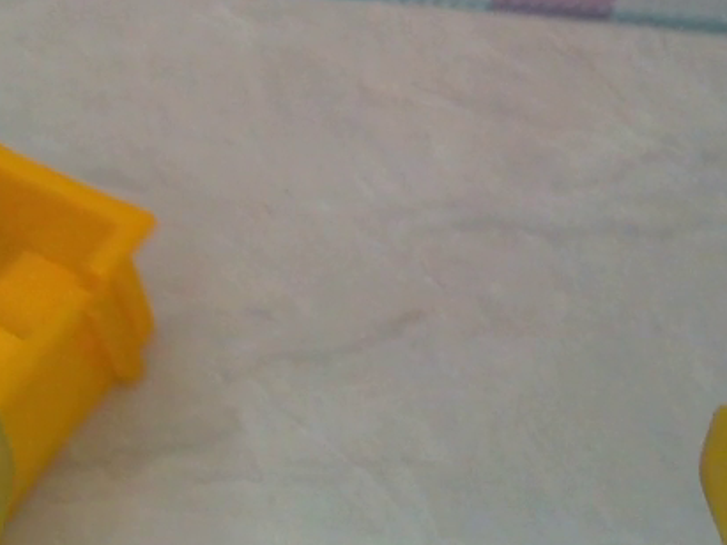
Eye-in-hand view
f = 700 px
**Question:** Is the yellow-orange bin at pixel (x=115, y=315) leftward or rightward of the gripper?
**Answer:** For the yellow-orange bin at pixel (x=115, y=315), it's left.

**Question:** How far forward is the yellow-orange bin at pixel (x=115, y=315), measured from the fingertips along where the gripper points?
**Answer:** 141 millimetres or so.

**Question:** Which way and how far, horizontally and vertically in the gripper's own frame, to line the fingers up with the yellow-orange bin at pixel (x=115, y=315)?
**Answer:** Move the gripper 87 millimetres left and 84 millimetres down.

